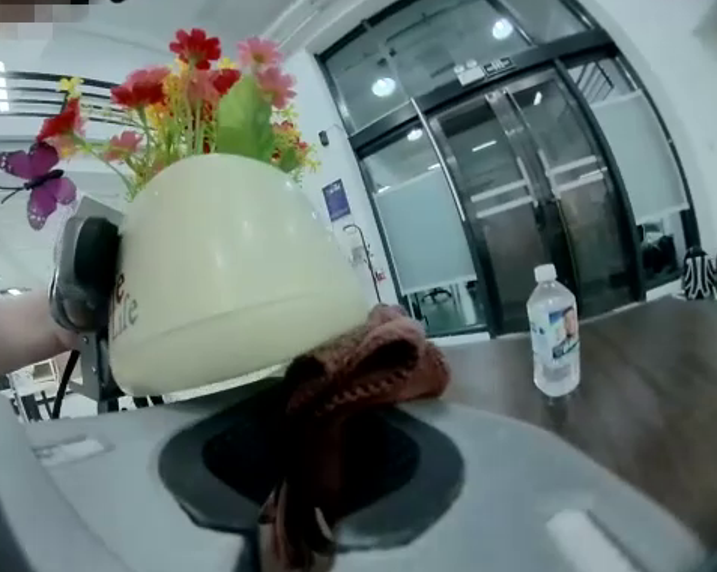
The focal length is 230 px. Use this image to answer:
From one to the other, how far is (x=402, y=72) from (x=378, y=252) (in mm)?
2344

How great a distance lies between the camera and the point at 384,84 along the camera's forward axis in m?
2.328

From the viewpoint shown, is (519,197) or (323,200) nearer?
(519,197)

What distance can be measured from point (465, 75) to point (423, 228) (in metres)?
1.769

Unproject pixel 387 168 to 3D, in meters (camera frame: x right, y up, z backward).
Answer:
(0.379, 1.397, -2.551)

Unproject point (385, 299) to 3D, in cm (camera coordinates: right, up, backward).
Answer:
(29.2, -14.7, -247.4)

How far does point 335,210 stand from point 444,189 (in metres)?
1.229

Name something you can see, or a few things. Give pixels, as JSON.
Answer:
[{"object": "reddish-brown cloth", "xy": [361, 367]}, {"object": "flower pot", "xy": [215, 276]}, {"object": "water bottle", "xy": [555, 328]}]

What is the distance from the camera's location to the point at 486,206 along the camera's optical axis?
7.026 feet

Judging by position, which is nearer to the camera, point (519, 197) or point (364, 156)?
point (519, 197)

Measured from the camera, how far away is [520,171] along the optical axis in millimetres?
1907

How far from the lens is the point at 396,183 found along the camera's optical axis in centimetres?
253.3

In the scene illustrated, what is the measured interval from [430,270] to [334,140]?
191.1cm

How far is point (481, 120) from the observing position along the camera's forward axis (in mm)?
1941

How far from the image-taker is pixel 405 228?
2583 mm

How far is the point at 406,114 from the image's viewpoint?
2207 millimetres

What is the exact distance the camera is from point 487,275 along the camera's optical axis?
221.8cm
